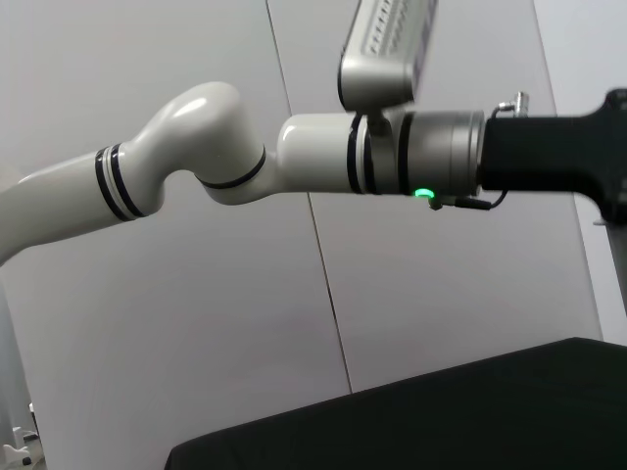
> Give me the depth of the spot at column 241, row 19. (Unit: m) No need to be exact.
Maybe 0.75 m.
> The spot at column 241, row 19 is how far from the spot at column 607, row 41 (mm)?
roughly 462 mm
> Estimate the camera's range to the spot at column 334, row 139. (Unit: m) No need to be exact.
It's about 0.38 m away.
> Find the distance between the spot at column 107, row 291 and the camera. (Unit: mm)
Its depth is about 697 mm.
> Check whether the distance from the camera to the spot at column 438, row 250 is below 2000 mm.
Yes.
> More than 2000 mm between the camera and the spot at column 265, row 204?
No.
